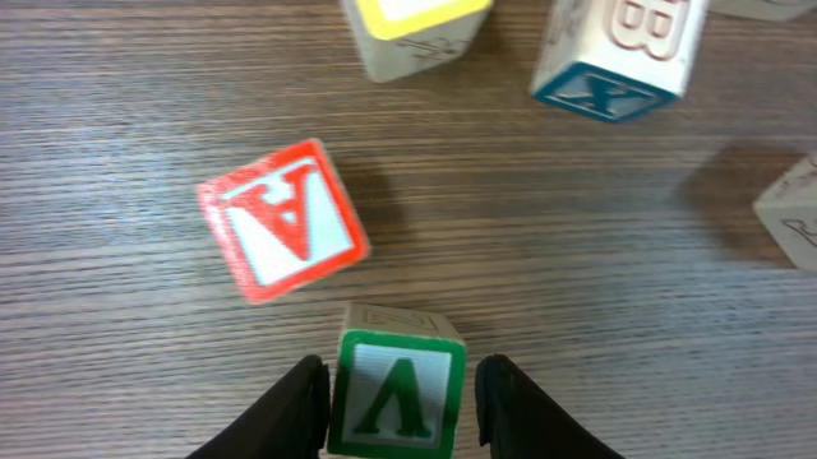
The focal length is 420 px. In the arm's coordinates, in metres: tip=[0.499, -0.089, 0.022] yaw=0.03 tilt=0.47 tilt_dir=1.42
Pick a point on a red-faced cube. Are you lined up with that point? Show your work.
Red-faced cube: pixel (276, 205)
Where the gripper would land: (405, 377)
Offset right in the image ≈ -0.029 m
Offset up in the image ≈ 0.039 m
Image right, in the arm's axes = (cos(yaw), sin(yaw)) = (cos(0.03), sin(0.03)) = (1.000, 0.030)
Image up, in the arm's axes = (-sin(yaw), cos(yaw)) = (-0.030, 1.000)
Move = offset right * image right + offset up * image up = -0.029 * (1.000, 0.030) + 0.039 * (-0.030, 1.000) = (-0.030, 0.038) m
Target = tip + move = (0.499, -0.089) + (-0.030, 0.038) = (0.469, -0.051) m
Length of the move = sqrt((-0.030)^2 + 0.038^2) = 0.048 m
Lined up (within 0.02 m)? 0.048 >= 0.02, so no
